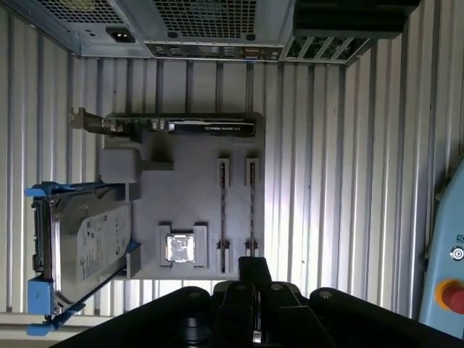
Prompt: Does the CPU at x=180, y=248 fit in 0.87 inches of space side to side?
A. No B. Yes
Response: A

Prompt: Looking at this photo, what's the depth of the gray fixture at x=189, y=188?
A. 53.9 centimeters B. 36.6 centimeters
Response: B

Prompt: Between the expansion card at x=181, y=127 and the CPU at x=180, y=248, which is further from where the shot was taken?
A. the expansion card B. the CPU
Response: B

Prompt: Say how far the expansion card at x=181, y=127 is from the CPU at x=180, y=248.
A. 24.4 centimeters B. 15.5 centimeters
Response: B

